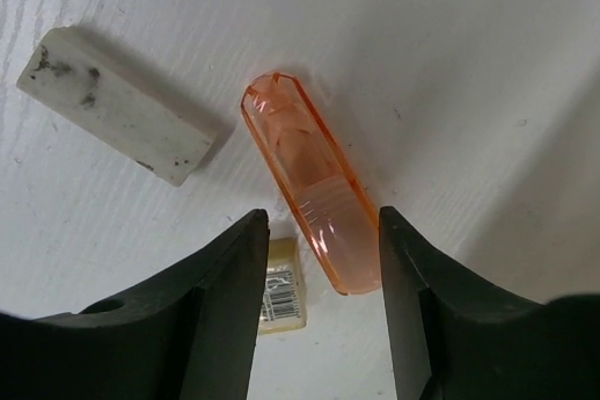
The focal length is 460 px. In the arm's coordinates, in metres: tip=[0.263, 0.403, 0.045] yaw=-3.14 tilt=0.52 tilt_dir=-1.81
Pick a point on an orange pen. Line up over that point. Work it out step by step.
Orange pen: pixel (333, 209)
Where the gripper would land: (323, 219)
Gap right in the image ≈ 0.003 m
Gap up in the image ≈ 0.004 m
Image right, in the arm's axes = (cos(yaw), sin(yaw)) = (cos(-3.14), sin(-3.14)) = (-1.000, -0.002)
Image up, in the arm's axes = (-sin(yaw), cos(yaw)) = (0.002, -1.000)
Move = gap right * image right + gap up * image up = 0.003 * (-1.000, -0.002) + 0.004 * (0.002, -1.000) = (-0.003, -0.004) m
Target = tip + move = (0.263, 0.403) + (-0.003, -0.004) = (0.260, 0.399) m
Distance to move = sqrt((-0.003)^2 + (-0.004)^2) = 0.005 m
Already lined up (within 0.02 m)? 0.005 < 0.02, so yes
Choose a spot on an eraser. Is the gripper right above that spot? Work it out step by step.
Eraser: pixel (88, 87)
Where the gripper would land: (323, 219)
Gap right in the image ≈ -0.066 m
Gap up in the image ≈ 0.044 m
Image right, in the arm's axes = (cos(yaw), sin(yaw)) = (cos(-3.14), sin(-3.14)) = (-1.000, -0.002)
Image up, in the arm's axes = (-sin(yaw), cos(yaw)) = (0.002, -1.000)
Move = gap right * image right + gap up * image up = -0.066 * (-1.000, -0.002) + 0.044 * (0.002, -1.000) = (0.066, -0.044) m
Target = tip + move = (0.263, 0.403) + (0.066, -0.044) = (0.329, 0.359) m
Distance to move = sqrt(0.066^2 + (-0.044)^2) = 0.079 m
Lined up (within 0.02 m)? 0.079 >= 0.02, so no
